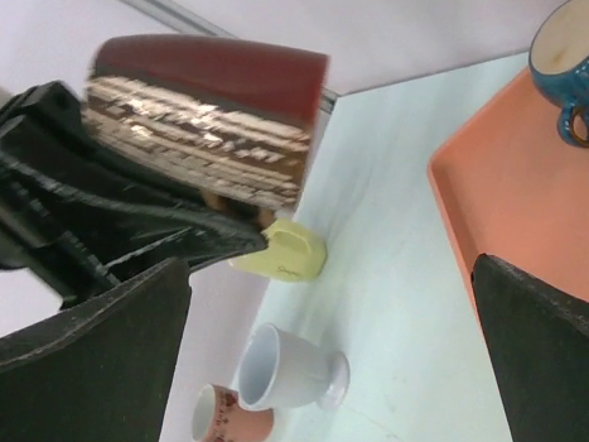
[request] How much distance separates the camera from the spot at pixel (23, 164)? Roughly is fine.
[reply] 215 millimeters
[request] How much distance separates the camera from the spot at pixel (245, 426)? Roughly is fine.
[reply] 611 millimeters
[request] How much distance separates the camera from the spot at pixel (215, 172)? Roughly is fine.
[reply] 188 millimeters
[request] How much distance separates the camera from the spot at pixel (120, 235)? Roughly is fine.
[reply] 248 millimeters
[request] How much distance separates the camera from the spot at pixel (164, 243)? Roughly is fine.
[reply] 251 millimeters
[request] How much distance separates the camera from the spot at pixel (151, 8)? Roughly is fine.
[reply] 719 millimeters
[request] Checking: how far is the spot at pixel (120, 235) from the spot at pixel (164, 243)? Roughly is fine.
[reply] 21 millimeters
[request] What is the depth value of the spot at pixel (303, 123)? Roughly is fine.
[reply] 173 millimeters
